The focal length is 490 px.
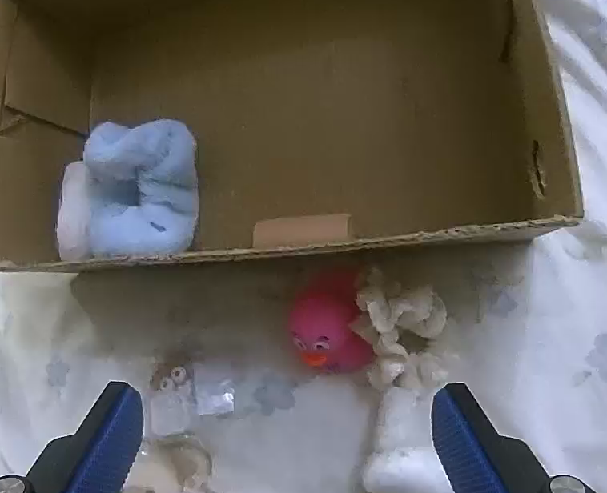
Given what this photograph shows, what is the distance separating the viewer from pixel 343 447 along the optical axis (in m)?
0.210

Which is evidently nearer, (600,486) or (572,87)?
(600,486)

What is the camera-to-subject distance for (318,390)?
8.88 inches

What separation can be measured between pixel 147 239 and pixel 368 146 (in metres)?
0.127

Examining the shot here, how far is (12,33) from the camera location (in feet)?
0.811

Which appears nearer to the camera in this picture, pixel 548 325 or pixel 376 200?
pixel 548 325

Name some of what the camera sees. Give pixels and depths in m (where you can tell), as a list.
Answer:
- open cardboard box (551, 126): 0.154 m
- cream scrunchie (403, 325)
- pink duck (327, 325): 0.203 m
- light blue plush (141, 189): 0.264 m

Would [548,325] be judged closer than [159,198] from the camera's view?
Yes

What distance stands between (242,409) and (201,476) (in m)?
0.040

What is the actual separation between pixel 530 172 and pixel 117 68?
0.275 metres

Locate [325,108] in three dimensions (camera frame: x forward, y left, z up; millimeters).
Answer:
(266, -12, 77)

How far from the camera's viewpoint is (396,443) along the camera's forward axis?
7.36 inches

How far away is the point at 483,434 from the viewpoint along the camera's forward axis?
8.9cm

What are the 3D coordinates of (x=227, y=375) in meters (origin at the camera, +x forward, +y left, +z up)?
(0.241, 0.038, -0.065)

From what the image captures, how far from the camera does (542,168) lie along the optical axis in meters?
0.177

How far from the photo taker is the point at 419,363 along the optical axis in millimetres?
209

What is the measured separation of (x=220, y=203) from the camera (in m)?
0.277

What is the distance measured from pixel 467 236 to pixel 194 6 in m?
0.252
